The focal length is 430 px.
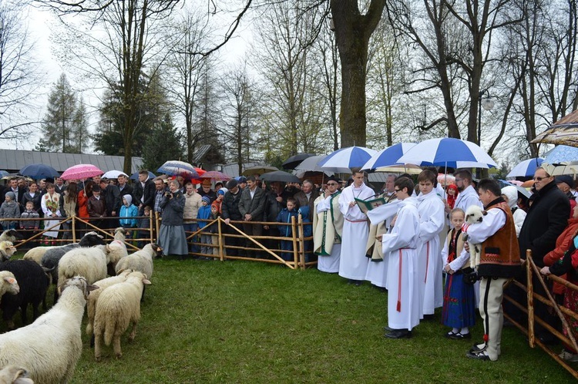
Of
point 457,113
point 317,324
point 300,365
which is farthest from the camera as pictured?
point 457,113

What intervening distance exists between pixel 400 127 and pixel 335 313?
2168 centimetres

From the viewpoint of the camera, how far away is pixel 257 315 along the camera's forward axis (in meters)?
6.70

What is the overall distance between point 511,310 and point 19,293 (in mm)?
6726

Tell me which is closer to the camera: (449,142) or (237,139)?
(449,142)

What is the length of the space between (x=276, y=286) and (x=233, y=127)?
22.7 meters

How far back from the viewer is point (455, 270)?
5.44 metres

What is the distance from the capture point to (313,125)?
26.0 meters

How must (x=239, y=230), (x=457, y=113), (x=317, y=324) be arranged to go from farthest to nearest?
(x=457, y=113) > (x=239, y=230) > (x=317, y=324)

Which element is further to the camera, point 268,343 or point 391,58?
point 391,58

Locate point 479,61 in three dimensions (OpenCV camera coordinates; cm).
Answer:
(729, -500, 1658)

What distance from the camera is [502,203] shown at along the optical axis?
4.85 metres

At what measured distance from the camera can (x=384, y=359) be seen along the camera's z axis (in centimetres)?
507

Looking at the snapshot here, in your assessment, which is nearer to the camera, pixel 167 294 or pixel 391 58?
pixel 167 294

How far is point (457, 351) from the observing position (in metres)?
5.25

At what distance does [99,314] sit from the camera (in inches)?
204

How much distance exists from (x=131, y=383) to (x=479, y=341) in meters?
4.19

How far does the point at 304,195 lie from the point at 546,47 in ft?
58.0

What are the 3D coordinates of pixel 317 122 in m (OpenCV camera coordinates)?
(1.69, -4.20, 26.11)

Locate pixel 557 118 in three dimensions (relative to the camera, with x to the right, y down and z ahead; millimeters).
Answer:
(13774, -3775, 22234)

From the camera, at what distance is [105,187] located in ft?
41.3

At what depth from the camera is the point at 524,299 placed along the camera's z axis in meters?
5.75

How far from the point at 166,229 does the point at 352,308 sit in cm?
588
